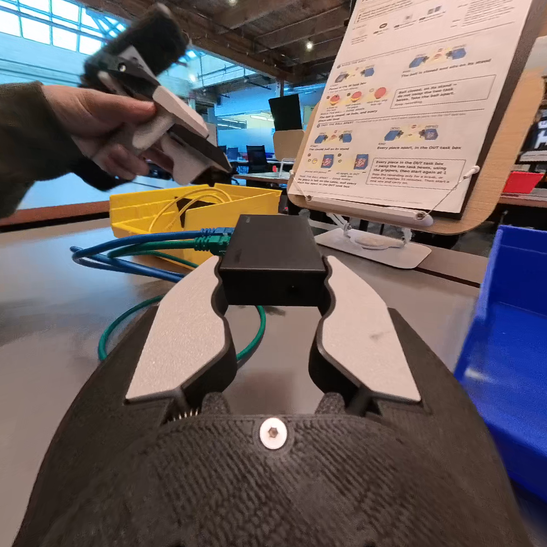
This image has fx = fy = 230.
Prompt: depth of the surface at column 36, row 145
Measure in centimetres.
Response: 22.4 cm

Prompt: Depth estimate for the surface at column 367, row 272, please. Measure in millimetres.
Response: 402 mm

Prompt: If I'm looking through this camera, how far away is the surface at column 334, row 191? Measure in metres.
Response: 0.418 m

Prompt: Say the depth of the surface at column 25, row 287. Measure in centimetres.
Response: 32.8 cm

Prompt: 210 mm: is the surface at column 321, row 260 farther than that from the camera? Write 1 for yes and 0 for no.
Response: 0

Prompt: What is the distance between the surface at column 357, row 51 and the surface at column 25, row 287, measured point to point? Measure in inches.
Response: 27.5 in

